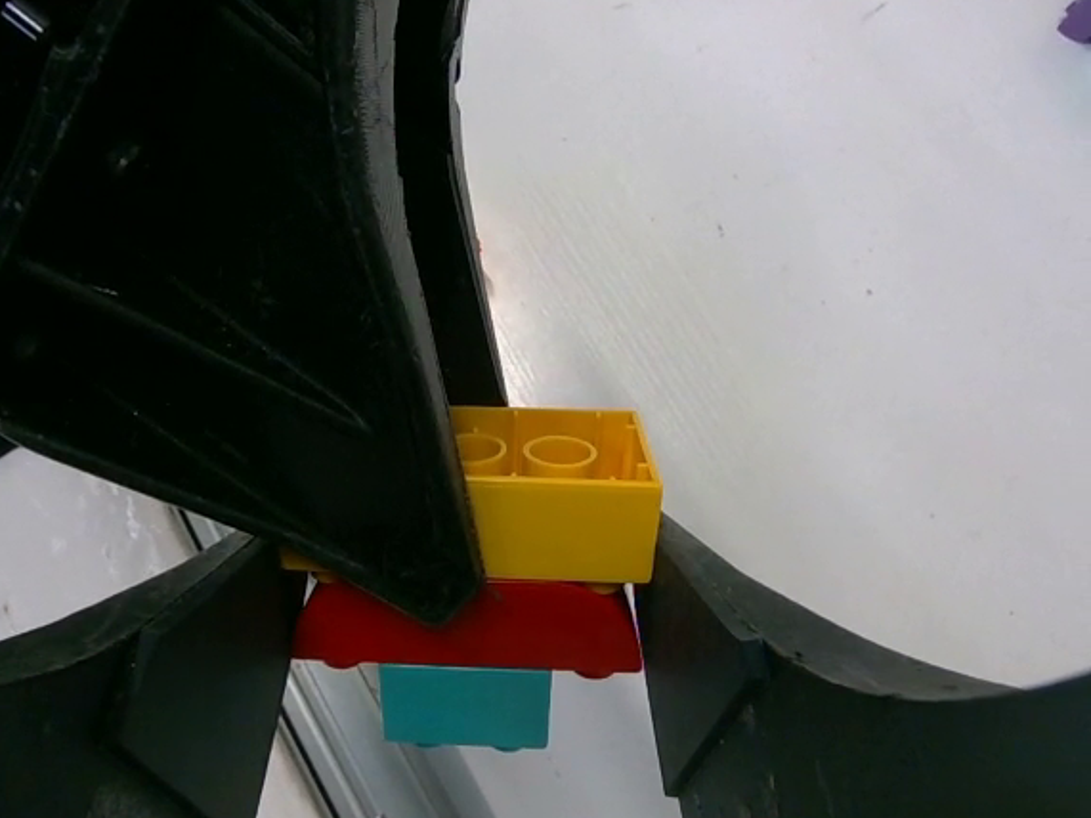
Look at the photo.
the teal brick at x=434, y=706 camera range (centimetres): 13.8
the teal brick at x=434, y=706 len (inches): 1.2
